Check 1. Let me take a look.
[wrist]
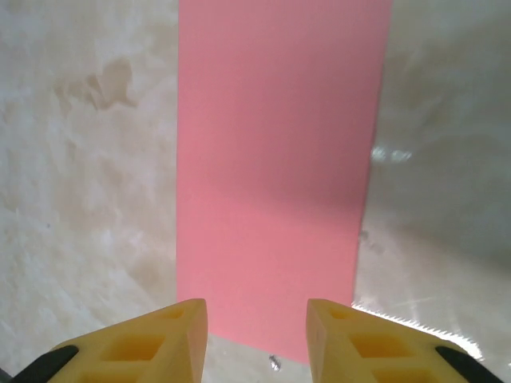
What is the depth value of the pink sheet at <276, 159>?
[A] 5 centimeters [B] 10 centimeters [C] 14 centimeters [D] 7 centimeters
C
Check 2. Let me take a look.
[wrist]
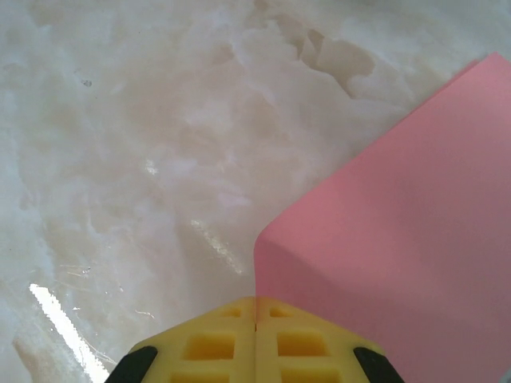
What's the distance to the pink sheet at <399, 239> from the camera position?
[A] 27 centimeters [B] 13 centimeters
B
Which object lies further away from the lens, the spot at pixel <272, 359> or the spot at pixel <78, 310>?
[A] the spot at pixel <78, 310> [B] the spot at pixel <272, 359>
A
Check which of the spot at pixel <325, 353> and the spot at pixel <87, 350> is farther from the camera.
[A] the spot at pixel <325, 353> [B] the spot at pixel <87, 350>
B
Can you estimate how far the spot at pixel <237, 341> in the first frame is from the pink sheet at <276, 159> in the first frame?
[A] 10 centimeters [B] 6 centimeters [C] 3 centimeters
A
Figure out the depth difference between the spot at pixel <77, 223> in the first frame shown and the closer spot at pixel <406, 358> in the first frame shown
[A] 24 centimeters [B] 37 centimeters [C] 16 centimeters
C
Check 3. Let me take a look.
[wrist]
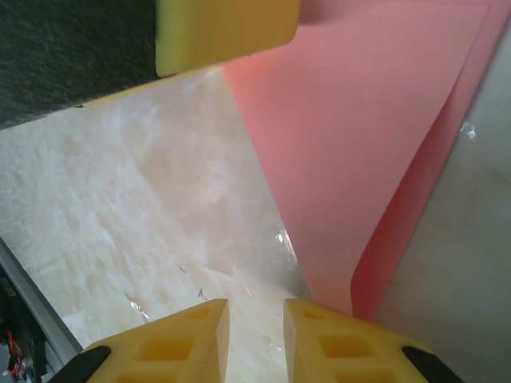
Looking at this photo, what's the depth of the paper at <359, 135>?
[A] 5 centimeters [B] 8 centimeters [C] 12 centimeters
B
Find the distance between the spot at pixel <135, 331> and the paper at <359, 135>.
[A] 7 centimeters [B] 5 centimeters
A
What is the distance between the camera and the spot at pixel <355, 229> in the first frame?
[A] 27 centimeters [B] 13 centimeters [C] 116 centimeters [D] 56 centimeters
B
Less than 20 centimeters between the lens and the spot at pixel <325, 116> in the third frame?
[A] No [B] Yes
B
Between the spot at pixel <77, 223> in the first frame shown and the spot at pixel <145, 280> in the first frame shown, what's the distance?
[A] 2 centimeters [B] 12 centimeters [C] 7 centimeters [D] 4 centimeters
C
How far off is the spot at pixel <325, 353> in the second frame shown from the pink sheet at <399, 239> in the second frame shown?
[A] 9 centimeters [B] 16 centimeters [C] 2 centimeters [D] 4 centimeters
A
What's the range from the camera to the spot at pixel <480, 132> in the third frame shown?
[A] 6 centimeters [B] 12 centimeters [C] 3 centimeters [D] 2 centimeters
A
